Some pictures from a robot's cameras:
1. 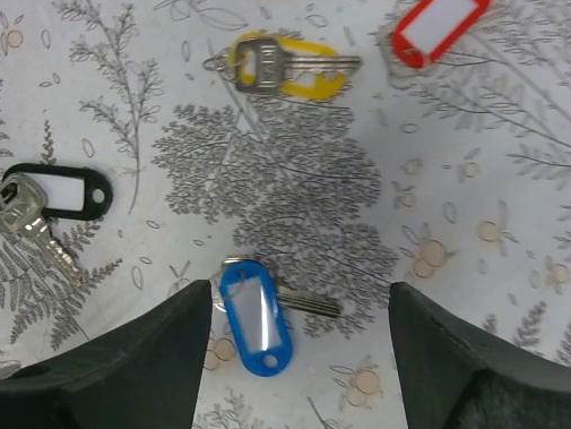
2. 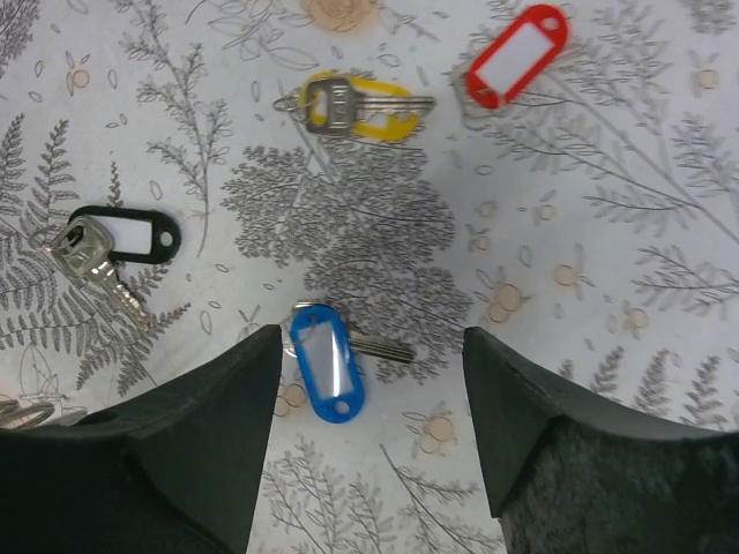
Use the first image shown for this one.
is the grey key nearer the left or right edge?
left
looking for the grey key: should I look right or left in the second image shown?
left
